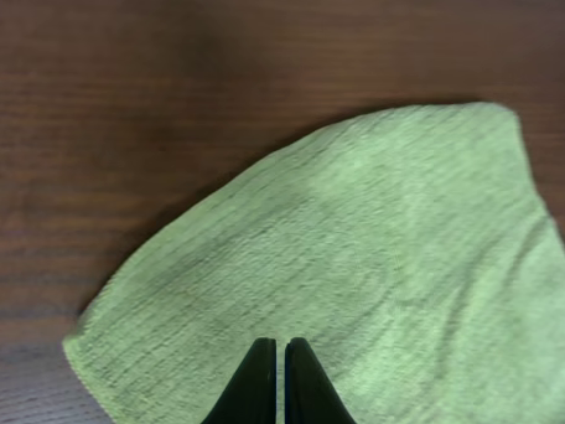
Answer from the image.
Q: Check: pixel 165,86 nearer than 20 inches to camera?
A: yes
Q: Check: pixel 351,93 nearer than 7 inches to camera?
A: no
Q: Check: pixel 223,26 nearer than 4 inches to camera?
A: no
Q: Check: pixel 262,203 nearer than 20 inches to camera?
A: yes
